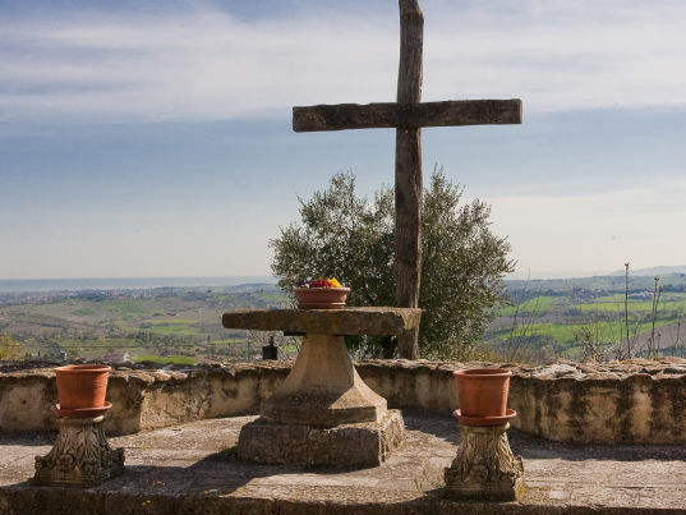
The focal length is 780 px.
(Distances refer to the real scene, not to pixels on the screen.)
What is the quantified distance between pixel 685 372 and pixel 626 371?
0.60 m

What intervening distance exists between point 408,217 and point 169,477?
14.1 feet

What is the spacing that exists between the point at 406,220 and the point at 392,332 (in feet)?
10.4

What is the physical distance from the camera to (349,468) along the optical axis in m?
6.42

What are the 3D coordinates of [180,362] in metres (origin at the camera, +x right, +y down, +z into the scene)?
(-1.96, 1.26, 9.80)

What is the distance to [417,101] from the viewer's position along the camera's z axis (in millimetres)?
9271

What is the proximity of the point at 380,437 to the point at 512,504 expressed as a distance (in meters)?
1.57

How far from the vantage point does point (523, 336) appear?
11916 mm

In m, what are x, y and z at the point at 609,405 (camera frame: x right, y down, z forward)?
(2.39, 1.32, 6.96)

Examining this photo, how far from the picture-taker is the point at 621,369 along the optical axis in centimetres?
749

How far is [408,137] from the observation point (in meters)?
9.21

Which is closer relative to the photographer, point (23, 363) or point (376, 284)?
point (23, 363)

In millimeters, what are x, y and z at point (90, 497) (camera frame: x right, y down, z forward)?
(-1790, 1699, 5863)

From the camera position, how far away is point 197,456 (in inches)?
274

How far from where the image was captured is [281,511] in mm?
5536

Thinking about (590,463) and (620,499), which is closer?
(620,499)

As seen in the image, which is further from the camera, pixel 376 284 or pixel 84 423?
pixel 376 284

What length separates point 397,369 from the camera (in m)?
8.90

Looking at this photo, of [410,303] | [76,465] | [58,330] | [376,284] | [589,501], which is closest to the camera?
[589,501]

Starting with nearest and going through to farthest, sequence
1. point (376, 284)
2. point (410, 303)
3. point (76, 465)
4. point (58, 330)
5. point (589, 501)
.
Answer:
point (589, 501) → point (76, 465) → point (410, 303) → point (376, 284) → point (58, 330)

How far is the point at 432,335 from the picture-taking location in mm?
14679

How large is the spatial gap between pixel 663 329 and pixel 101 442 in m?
8.60

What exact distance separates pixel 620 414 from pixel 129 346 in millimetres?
43135
